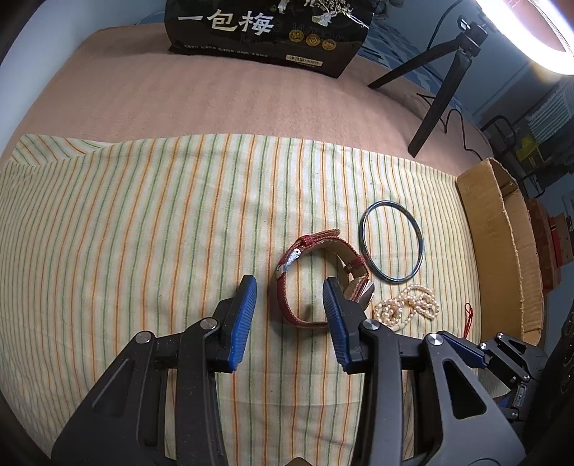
When point column 372, row 360 and point column 385, row 289 are compared by distance to the camera, the closer is point column 372, row 360.
Of point column 194, row 293 and point column 374, row 216, the shallower in depth is point column 194, row 293.
Depth-wise, of point column 399, row 210 and point column 210, row 166, the nearer is point column 210, row 166.
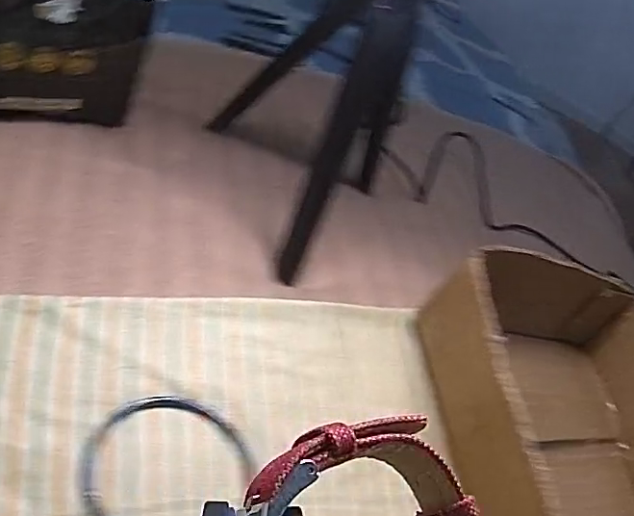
When point column 578, row 229 and point column 259, row 366 are compared by distance to the camera, the closer is point column 259, row 366.
Of point column 561, row 93 and point column 20, row 85, the shallower in depth is point column 20, row 85.
Depth-wise, of point column 73, row 197 and point column 494, row 56, the nearer is point column 73, row 197.
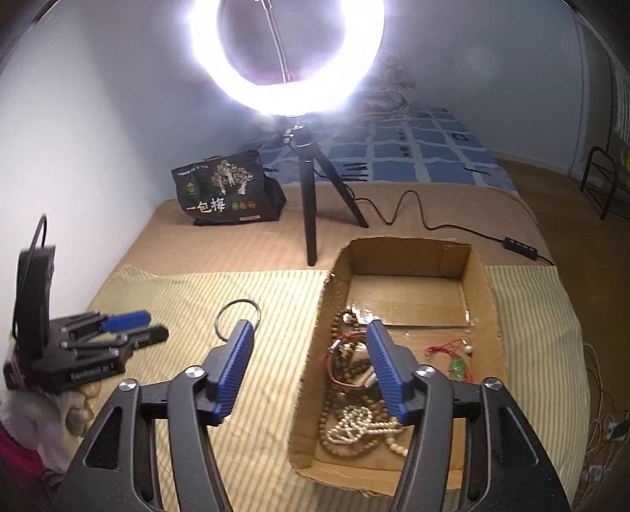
When point column 407, row 448 and point column 433, row 262 are compared by distance to the camera, the closer is point column 407, row 448.
Of point column 279, row 335 and point column 159, row 225, the shallower in depth is point column 279, row 335.
